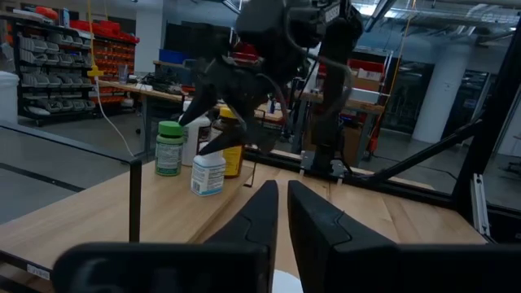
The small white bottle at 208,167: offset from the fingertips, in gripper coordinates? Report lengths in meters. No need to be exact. left by 0.10 meters; down by 0.13 meters; forward by 0.31 meters
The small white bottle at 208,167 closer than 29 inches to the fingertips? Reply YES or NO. YES
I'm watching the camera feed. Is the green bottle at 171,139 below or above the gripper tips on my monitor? above
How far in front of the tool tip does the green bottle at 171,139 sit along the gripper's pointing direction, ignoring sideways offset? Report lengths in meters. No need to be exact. 0.35 meters
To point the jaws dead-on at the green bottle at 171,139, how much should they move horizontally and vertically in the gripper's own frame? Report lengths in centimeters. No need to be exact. left by 17 centimeters; down by 9 centimeters
